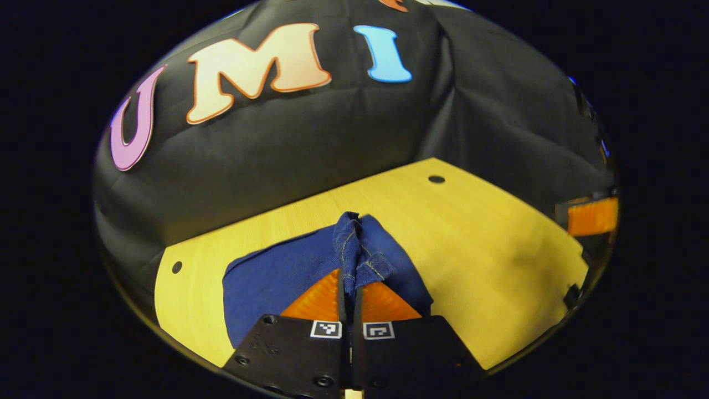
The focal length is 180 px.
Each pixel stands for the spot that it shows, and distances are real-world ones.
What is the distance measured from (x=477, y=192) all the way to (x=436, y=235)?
9.23 inches

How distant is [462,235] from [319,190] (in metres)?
0.396

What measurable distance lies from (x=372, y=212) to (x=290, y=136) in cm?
28.3

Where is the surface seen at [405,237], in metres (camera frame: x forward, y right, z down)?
(0.322, 0.097, 0.074)

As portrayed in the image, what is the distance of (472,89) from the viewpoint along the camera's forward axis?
0.401m

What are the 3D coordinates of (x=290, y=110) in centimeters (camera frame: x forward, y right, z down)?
(33.6, -14.5, -24.0)

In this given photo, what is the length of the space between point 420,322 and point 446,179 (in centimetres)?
50.9

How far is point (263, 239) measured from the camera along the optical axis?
0.375 metres

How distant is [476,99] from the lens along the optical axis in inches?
16.54

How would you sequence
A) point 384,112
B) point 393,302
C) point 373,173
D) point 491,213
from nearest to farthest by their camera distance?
point 393,302 → point 491,213 → point 384,112 → point 373,173

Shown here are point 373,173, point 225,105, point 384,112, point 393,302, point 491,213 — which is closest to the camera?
point 393,302

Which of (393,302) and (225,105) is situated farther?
(225,105)

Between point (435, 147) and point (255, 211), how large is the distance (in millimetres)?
658

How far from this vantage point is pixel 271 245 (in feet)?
1.169

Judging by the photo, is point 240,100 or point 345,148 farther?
point 345,148

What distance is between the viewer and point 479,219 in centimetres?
31.8

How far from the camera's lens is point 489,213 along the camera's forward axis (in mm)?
324

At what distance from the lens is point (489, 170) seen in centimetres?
54.2

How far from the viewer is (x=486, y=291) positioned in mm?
182

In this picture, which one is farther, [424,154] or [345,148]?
[424,154]

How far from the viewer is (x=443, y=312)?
0.177 metres

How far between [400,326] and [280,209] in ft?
1.557

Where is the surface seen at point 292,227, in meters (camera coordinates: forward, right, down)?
(0.403, -0.148, 0.067)
